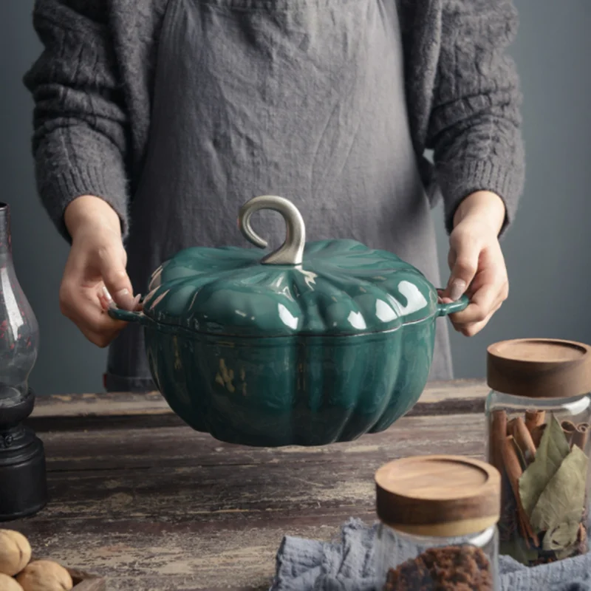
Q1. how wide would u say the sweater cuff @ 84,186 is
1: 94 mm 2: 56 mm
A1. 1

Q2. For a 600 mm opening, is the green pumpkin-shaped pot @ 288,335 narrow enough?
1: No 2: Yes
A2. 2

Q3. Determine the length of the pumpkin-shaped lid @ 289,287.
1: 119 mm 2: 522 mm 3: 249 mm
A3. 3

Q4. Looking at this picture, how long is the wooden jar lid @ 439,496?
1: 85 mm 2: 42 mm 3: 21 mm
A4. 1

